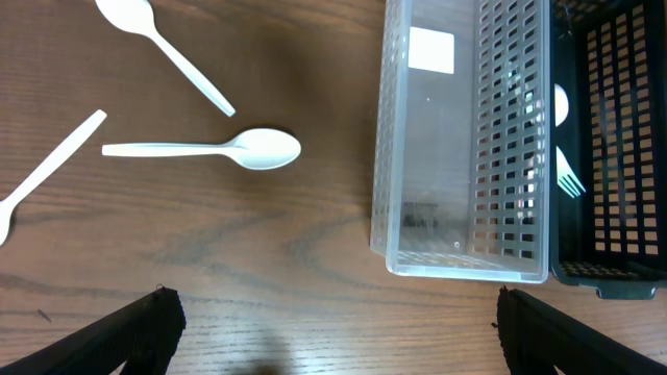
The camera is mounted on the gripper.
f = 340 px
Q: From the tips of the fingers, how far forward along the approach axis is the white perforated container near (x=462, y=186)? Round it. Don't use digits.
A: Nine inches
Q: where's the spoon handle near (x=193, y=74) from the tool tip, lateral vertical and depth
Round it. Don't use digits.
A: Left by five inches, up by one inch, forward by ten inches
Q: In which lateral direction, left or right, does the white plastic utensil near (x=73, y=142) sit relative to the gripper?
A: Left
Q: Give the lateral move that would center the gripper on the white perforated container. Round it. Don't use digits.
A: Right by five inches
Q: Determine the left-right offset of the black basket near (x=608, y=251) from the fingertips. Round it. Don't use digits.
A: Right by eleven inches
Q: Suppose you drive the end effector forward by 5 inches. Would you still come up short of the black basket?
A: Yes
